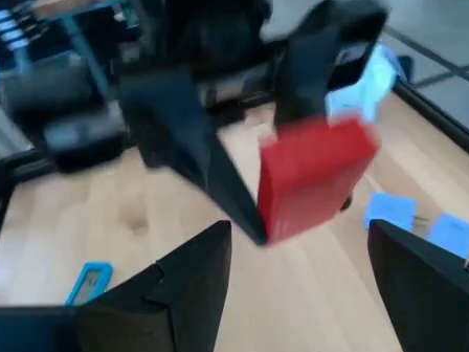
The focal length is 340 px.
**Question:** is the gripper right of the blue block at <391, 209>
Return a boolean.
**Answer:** false

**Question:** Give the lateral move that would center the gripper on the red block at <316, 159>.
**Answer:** Just about 0.2cm right.

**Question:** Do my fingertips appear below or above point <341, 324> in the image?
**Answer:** In the image, the fingertips are above point <341, 324>.

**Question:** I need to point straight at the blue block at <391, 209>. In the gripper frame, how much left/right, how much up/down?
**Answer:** It's 13.6cm right and 13.0cm down in the gripper's frame.

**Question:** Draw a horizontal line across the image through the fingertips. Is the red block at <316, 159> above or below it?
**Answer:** In the image, the red block at <316, 159> is above the fingertips.

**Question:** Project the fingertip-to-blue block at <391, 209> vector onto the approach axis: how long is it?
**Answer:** Something like 28.6cm.

